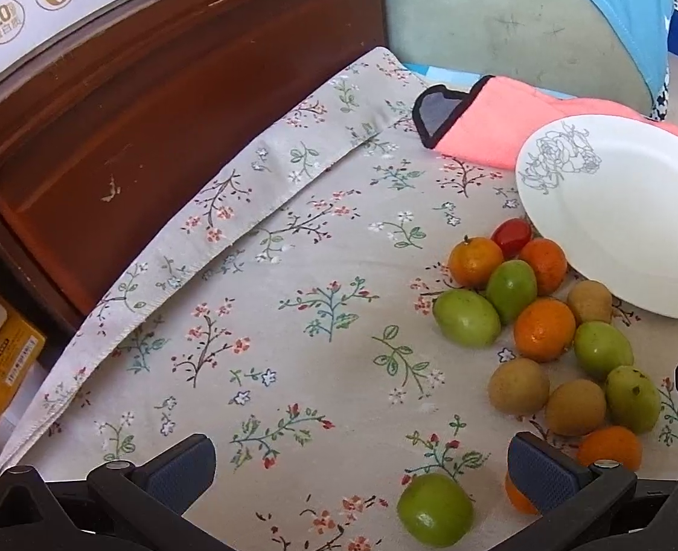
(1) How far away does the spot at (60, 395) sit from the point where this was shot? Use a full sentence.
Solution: The camera sees the spot at (60, 395) at a depth of 22.2 cm.
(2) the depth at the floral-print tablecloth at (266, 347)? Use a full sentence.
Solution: The camera sees the floral-print tablecloth at (266, 347) at a depth of 25.5 cm.
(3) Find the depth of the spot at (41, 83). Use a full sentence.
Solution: The estimated depth of the spot at (41, 83) from the camera is 18.0 cm.
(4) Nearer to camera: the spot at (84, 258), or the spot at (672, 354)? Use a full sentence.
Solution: Of the spot at (84, 258) and the spot at (672, 354), the shallower in depth is the spot at (672, 354).
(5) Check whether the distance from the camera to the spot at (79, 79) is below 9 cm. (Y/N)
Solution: N
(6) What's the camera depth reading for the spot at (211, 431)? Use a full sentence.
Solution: In camera coordinates, the spot at (211, 431) has a depth of 22.4 cm.
